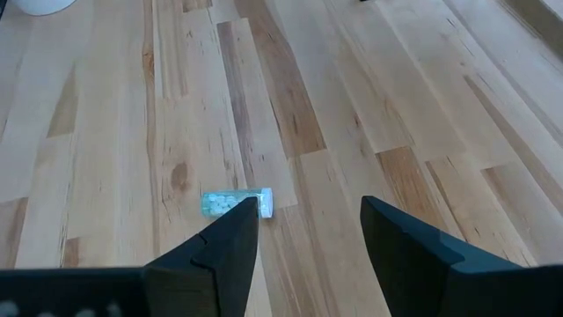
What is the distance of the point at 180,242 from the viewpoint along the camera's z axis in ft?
0.845

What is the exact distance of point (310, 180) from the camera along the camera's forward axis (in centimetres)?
27.8

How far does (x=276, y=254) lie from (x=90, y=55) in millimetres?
363

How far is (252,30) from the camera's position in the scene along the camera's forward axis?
1.248 feet

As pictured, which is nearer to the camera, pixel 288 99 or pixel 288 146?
pixel 288 146

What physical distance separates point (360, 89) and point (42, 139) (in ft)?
1.197

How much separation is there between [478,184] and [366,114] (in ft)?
0.415

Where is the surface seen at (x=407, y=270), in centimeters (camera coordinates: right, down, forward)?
(3.1, 2.9, 7.4)

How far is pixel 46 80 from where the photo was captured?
0.361 meters

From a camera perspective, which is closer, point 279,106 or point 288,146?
point 288,146

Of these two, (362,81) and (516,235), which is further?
(362,81)

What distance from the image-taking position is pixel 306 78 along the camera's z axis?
0.337 m

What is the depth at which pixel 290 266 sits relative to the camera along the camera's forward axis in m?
0.244

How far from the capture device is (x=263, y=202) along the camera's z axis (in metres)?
0.253

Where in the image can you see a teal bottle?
[235,202]

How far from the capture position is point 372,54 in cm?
34.9

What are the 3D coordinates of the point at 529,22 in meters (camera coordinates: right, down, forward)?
(0.306, -0.174, 0.357)

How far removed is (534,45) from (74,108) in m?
0.557
